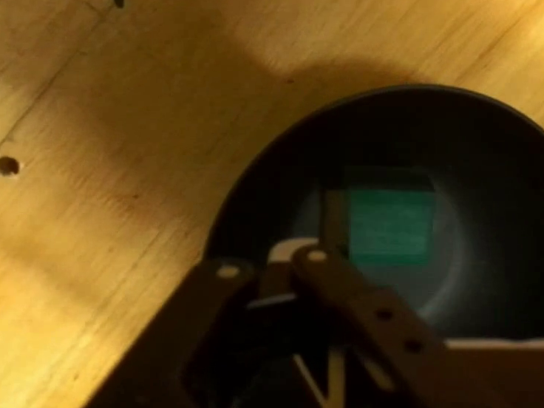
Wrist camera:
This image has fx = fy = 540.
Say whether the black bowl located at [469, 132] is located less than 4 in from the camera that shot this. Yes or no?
No
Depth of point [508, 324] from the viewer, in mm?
Approximately 259 mm
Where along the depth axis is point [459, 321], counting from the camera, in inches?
Approximately 10.8 in
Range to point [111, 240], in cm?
Approximately 27.8 cm
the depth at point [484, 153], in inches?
Approximately 9.4 in
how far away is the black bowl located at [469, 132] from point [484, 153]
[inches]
Approximately 0.5 in
